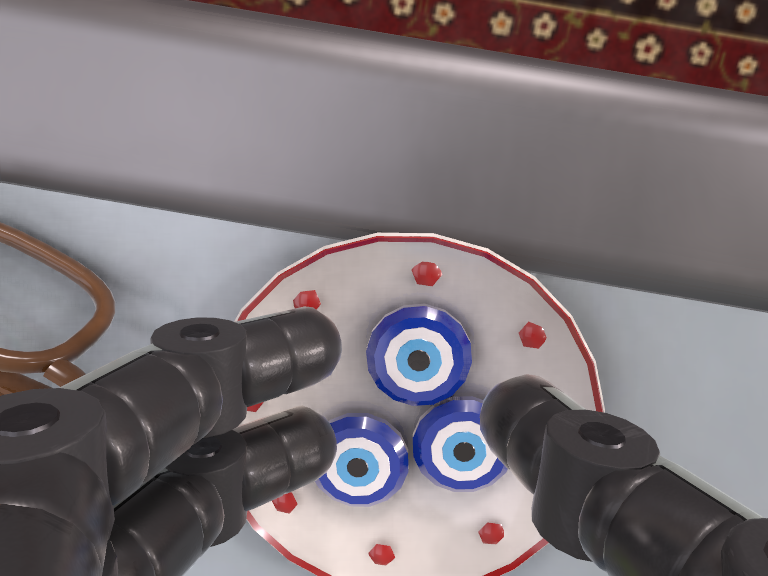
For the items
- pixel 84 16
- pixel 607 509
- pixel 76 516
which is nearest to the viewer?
pixel 76 516

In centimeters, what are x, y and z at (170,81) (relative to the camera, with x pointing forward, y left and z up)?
(15.2, 5.4, 5.2)

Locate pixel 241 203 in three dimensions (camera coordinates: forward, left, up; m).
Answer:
(0.159, 0.038, 0.023)

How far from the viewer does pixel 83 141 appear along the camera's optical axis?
0.157m

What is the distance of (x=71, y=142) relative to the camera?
15.7 cm

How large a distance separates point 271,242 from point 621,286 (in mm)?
95

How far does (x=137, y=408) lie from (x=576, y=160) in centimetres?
11.8

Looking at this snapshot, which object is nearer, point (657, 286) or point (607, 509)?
point (607, 509)

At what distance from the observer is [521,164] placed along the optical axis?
152 millimetres

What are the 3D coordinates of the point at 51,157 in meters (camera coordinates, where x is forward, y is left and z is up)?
(0.158, 0.088, 0.035)

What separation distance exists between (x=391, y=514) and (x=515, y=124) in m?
0.113

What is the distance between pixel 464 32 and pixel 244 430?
595mm

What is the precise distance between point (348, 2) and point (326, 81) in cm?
53.3

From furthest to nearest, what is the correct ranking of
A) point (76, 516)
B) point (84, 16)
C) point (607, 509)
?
point (84, 16) → point (607, 509) → point (76, 516)

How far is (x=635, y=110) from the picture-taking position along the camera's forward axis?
149 mm

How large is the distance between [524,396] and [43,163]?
0.137 m

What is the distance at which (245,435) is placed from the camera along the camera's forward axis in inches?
4.59

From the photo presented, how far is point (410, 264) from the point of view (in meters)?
0.149

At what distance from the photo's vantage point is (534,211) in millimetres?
155

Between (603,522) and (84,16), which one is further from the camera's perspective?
(84,16)

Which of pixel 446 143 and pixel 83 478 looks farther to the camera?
pixel 446 143

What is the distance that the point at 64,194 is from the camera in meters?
0.161

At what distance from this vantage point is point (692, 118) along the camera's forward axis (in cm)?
14.8
